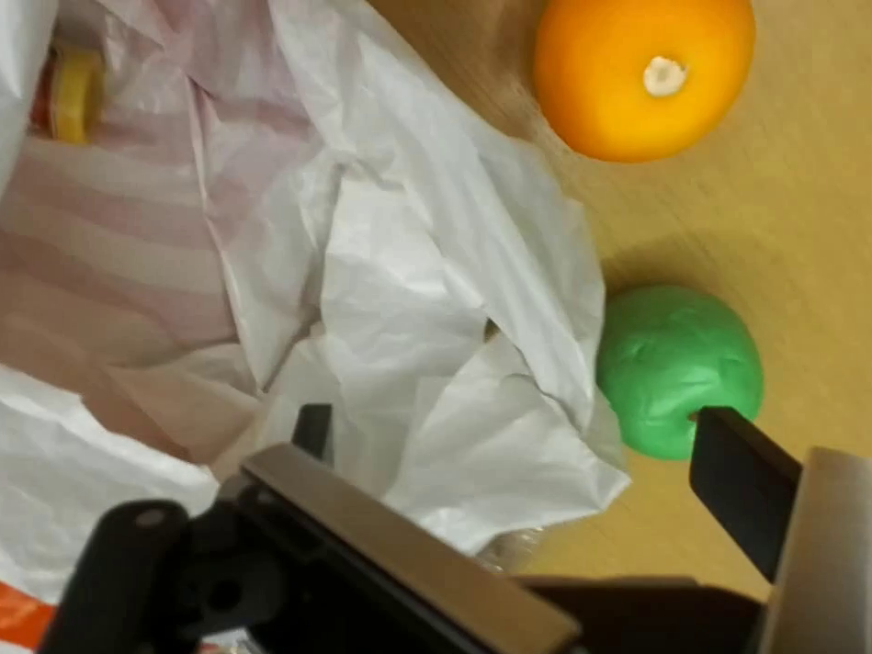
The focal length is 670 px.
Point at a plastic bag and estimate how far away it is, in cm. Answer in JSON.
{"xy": [298, 212], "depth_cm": 31.7}
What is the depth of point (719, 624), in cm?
8.7
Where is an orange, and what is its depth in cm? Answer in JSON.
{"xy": [640, 61], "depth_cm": 23.8}
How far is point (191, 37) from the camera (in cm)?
25.8
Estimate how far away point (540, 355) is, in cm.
27.2
